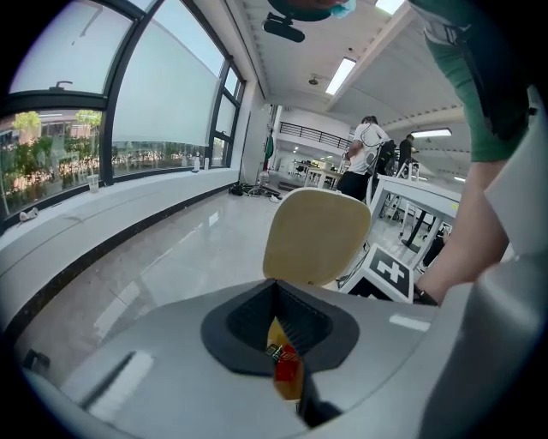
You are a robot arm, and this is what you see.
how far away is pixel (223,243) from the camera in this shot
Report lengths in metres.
1.01 m.
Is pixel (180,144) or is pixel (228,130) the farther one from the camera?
Pixel (228,130).
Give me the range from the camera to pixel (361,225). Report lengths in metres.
0.20 m.
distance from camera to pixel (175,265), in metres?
0.69 m.
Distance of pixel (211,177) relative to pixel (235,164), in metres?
1.22 m.
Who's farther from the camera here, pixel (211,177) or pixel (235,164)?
Pixel (235,164).
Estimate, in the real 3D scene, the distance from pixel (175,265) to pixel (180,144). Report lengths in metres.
1.59 m.
